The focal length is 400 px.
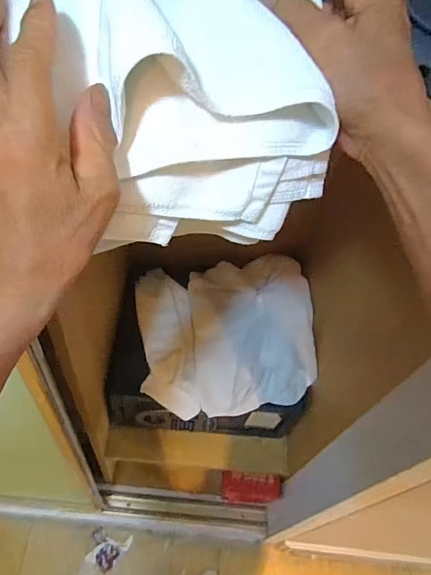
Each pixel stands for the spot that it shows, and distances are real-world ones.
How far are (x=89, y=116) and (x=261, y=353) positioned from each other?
0.708 metres

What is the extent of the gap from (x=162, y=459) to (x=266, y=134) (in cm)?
91.0

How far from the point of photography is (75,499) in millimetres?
1031

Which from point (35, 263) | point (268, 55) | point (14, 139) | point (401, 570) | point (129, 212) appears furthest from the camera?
point (401, 570)

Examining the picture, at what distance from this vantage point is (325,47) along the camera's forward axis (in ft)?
0.728

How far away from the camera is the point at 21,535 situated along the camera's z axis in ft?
3.599

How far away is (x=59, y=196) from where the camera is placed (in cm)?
18.1

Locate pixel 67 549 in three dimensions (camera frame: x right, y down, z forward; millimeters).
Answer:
(-418, 723, 1113)

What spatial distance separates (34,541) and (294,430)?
0.785 meters

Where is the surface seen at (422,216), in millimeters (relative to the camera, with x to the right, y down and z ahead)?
(119, -43, 250)

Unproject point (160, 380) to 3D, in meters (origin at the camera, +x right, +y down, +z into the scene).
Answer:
(-0.119, 0.190, 0.842)

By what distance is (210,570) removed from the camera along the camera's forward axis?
3.753 feet

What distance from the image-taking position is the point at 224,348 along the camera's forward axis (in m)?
0.886

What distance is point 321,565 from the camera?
120.7 cm

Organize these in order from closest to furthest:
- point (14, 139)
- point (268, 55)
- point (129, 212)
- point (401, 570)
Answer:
point (14, 139)
point (268, 55)
point (129, 212)
point (401, 570)

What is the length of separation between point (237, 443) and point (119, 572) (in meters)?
0.500

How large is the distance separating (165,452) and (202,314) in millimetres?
349

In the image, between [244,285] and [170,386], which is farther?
[244,285]

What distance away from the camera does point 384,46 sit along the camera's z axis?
0.745 feet

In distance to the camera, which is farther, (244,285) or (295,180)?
(244,285)

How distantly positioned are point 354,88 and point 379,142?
3.5cm

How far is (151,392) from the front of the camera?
83.9 centimetres
